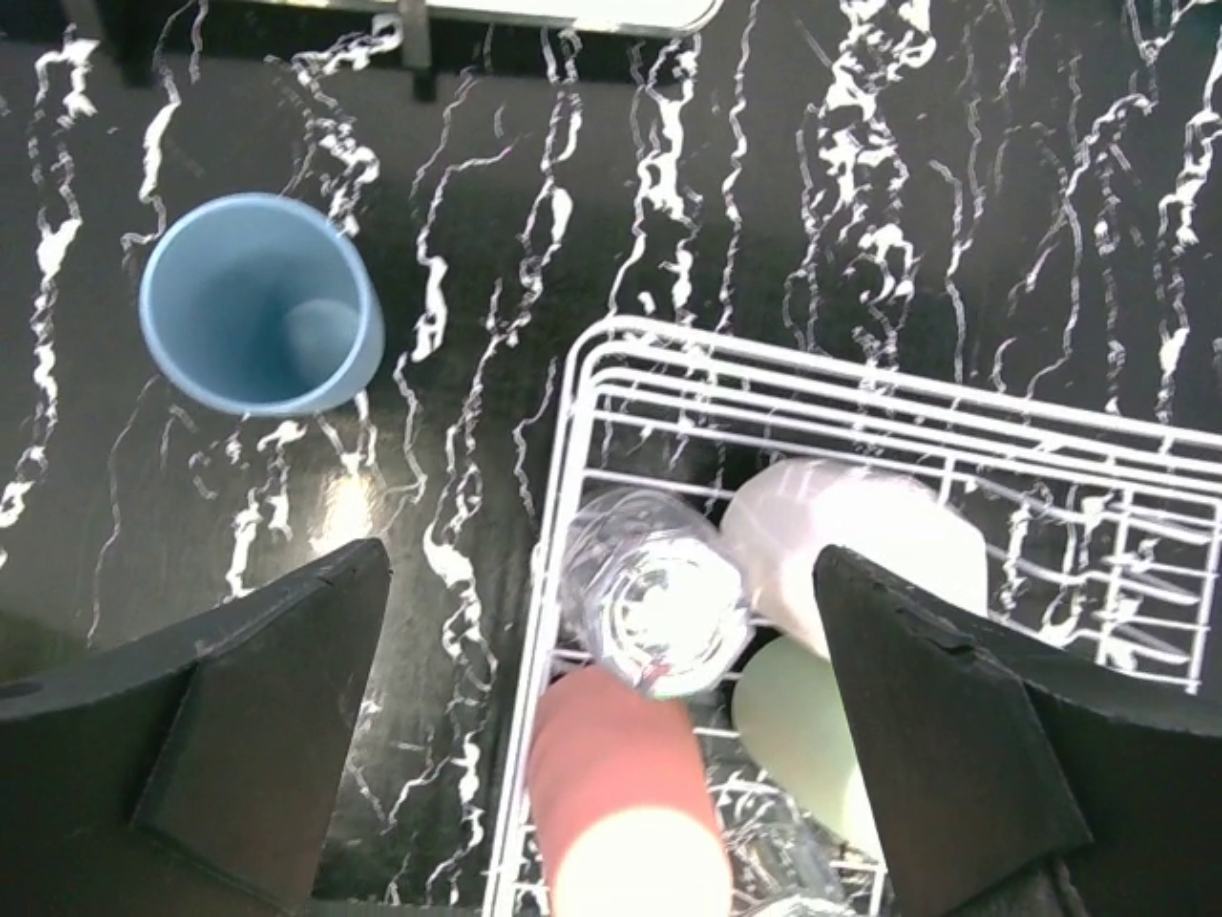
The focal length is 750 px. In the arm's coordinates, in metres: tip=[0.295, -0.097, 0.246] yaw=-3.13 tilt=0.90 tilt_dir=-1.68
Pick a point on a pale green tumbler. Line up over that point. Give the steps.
Pale green tumbler: pixel (787, 707)
Where the gripper would land: (538, 515)
Gap right in the picture ~ 0.106 m
Gap up in the picture ~ -0.080 m
Picture right, in the arm's axes = (cos(yaw), sin(yaw)) = (cos(-3.13), sin(-3.13)) = (-1.000, -0.012)
Picture up, in the arm's axes = (-sin(yaw), cos(yaw)) = (0.012, -1.000)
Move = gap right * picture right + gap up * picture up = 0.106 * (-1.000, -0.012) + (-0.080) * (0.012, -1.000) = (-0.107, 0.079) m
Target = tip + move = (0.295, -0.097) + (-0.107, 0.079) = (0.188, -0.018) m
Distance to move = sqrt((-0.107)**2 + 0.079**2) = 0.133 m
Lined up before the move (within 0.02 m)? 0.133 >= 0.02, so no
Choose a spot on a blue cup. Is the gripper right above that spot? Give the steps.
Blue cup: pixel (260, 314)
Where the gripper would land: (538, 515)
Gap right in the picture ~ -0.131 m
Gap up in the picture ~ 0.093 m
Picture right, in the arm's axes = (cos(yaw), sin(yaw)) = (cos(-3.13), sin(-3.13)) = (-1.000, -0.012)
Picture up, in the arm's axes = (-sin(yaw), cos(yaw)) = (0.012, -1.000)
Move = gap right * picture right + gap up * picture up = -0.131 * (-1.000, -0.012) + 0.093 * (0.012, -1.000) = (0.132, -0.091) m
Target = tip + move = (0.295, -0.097) + (0.132, -0.091) = (0.427, -0.188) m
Distance to move = sqrt(0.132**2 + (-0.091)**2) = 0.160 m
Lined up (within 0.02 m)? 0.160 >= 0.02, so no
